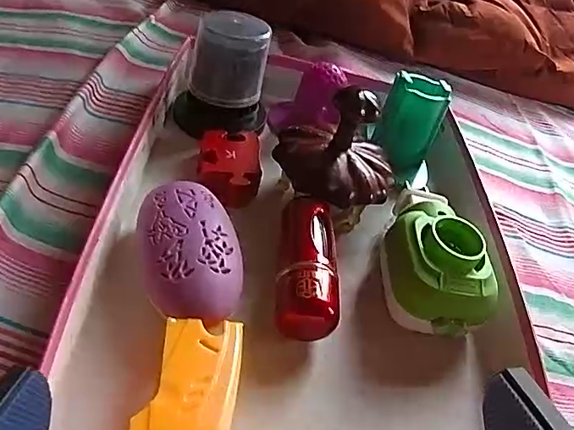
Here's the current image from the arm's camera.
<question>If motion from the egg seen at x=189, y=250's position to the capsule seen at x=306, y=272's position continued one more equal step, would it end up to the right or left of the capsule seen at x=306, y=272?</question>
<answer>right</answer>
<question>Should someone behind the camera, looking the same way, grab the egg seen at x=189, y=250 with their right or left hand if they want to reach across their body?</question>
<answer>right</answer>
